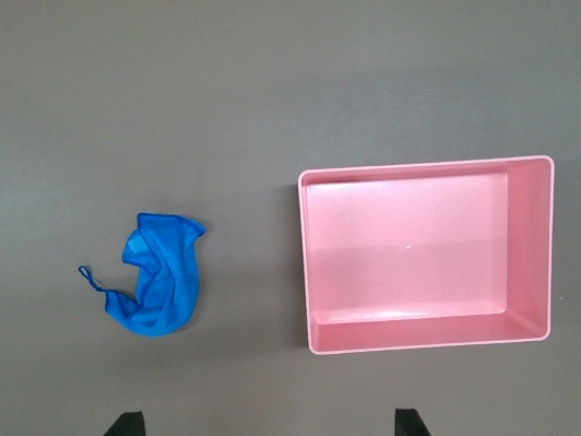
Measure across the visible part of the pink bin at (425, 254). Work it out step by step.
Physical size ≈ 33.1 cm
Edges: (305, 262), (550, 247)
Size in the image = √((550 - 305)² + (262 - 247)²) = 245 px
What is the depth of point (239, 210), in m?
0.631
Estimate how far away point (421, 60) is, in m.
0.593
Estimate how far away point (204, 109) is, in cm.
60.7
